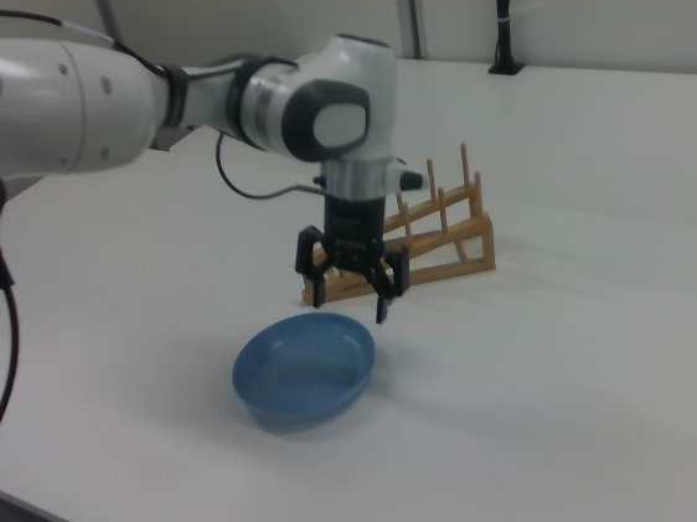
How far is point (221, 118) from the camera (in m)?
0.83
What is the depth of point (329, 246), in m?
0.94
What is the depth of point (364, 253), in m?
0.92
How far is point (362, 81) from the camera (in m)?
0.81
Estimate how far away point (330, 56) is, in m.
0.81
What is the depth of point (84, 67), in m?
0.59
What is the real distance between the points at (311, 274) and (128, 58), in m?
0.40
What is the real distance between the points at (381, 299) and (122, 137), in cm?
41.2
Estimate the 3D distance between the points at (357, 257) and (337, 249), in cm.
2.8
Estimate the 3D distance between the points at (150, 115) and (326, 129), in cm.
19.5
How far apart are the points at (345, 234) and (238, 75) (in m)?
0.22
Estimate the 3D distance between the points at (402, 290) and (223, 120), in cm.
29.4
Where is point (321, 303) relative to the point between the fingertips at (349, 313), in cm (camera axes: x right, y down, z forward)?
-3.7, -1.1, 1.6
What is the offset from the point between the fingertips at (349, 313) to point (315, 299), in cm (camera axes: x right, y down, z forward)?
-4.3, -1.8, 0.0
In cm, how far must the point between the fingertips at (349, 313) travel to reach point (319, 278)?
5.9
